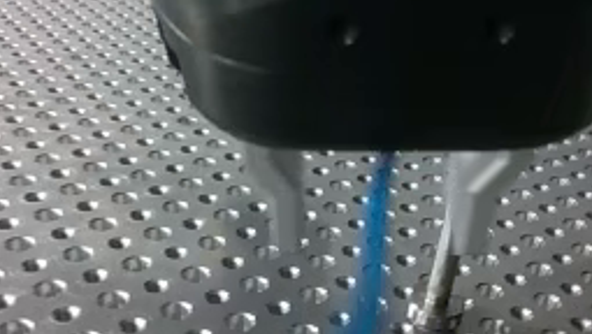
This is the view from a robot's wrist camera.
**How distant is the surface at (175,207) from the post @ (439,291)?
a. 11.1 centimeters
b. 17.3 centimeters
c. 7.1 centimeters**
a. 11.1 centimeters

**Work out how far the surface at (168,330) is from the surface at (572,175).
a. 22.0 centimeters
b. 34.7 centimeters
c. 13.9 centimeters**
a. 22.0 centimeters

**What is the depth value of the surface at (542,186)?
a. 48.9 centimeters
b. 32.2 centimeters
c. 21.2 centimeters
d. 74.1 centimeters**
b. 32.2 centimeters

